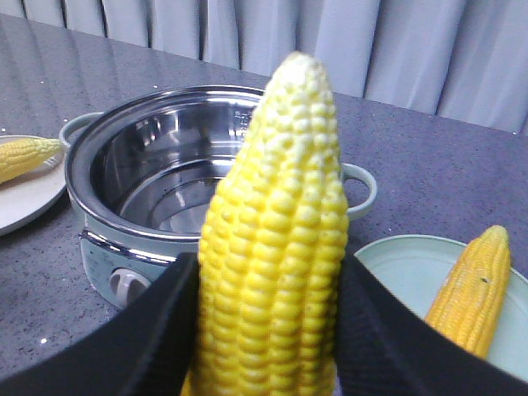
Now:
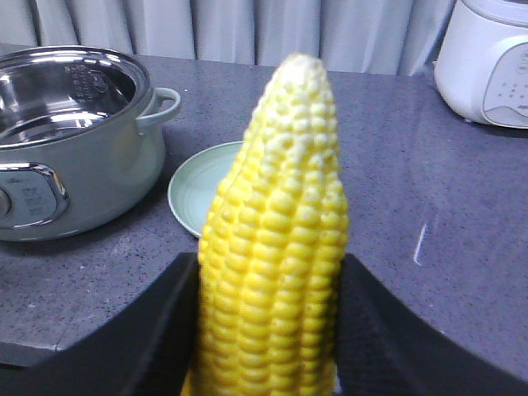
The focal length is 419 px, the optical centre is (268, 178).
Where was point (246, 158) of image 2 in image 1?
moved
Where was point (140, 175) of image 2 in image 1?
hidden
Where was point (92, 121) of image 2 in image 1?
hidden
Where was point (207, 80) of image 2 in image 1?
[384, 130]
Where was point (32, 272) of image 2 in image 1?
hidden
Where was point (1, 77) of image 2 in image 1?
[167, 112]
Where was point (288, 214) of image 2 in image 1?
moved
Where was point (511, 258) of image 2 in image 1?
out of view
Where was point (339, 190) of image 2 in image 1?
moved
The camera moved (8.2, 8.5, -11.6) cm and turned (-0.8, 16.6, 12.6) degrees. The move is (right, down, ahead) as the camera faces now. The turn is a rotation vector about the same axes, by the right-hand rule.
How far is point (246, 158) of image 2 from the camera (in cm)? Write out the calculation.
In image 1: it moved, so can't triangulate
Depth by eye ≈ 10.7 cm
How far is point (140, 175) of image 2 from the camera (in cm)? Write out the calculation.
In image 1: hidden, so can't triangulate
Depth by eye ≈ 46.2 cm
